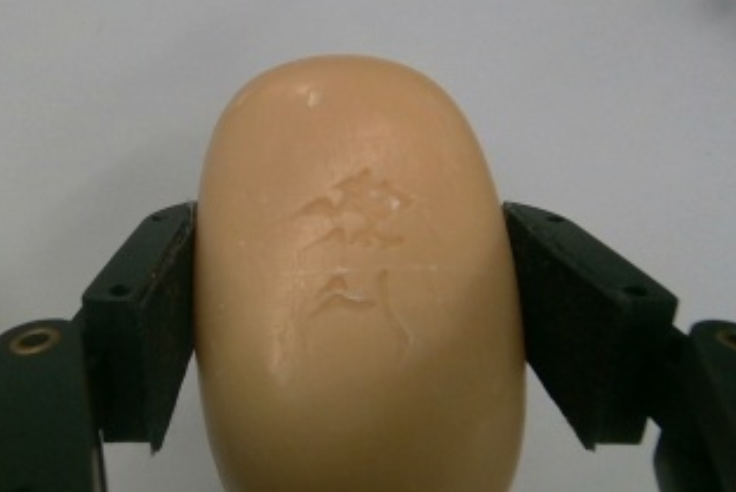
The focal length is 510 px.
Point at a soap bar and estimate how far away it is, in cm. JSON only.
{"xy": [360, 354], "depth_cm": 7.3}
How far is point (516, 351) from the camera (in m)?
0.082
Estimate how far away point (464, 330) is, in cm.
7.6
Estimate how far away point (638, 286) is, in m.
0.068
